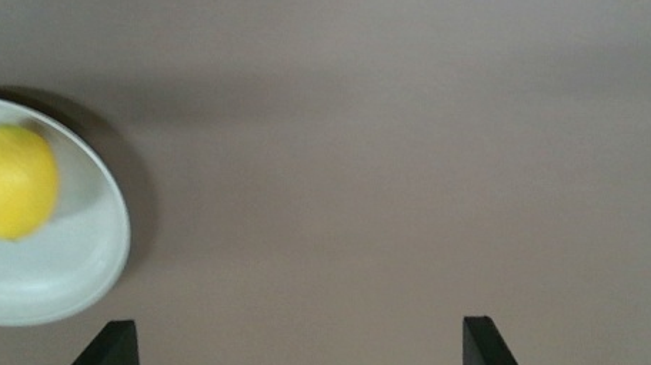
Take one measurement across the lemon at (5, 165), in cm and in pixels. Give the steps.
Physical size ≈ 8.1 cm
Opposite edges: (5, 124), (5, 240)
Size in the image = 240 - 124 = 116 px
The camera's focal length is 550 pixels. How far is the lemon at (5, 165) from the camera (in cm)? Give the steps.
Distance = focal length · physical size / size in the image = 550 · 8.1 / 116 = 38.4 cm
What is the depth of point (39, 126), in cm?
39.5
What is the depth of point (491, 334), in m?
0.136
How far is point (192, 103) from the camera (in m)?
0.405
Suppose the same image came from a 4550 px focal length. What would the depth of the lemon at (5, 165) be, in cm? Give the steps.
Distance = focal length · physical size / size in the image = 4550 · 8.1 / 116 = 317.7 cm
